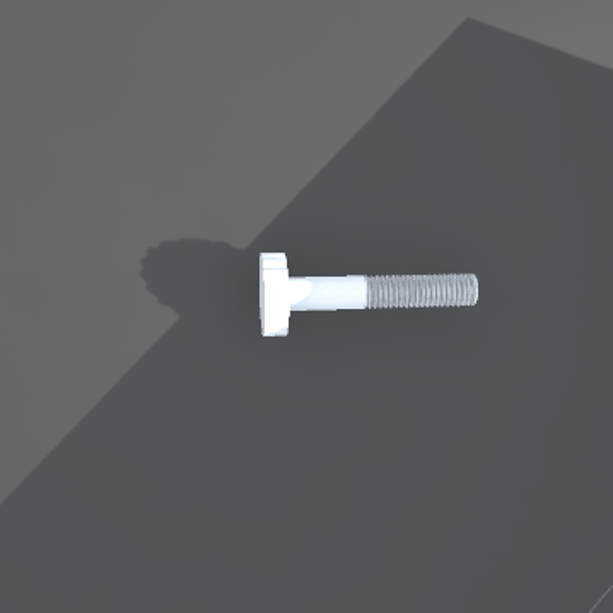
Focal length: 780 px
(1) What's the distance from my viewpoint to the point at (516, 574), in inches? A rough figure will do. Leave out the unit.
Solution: 12
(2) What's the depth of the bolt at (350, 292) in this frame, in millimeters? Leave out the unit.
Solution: 271
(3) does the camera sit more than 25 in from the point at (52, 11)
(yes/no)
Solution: no
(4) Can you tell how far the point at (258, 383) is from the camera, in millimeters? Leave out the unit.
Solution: 287
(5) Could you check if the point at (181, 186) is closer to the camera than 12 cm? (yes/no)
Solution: no
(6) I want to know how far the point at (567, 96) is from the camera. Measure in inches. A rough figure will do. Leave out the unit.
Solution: 12
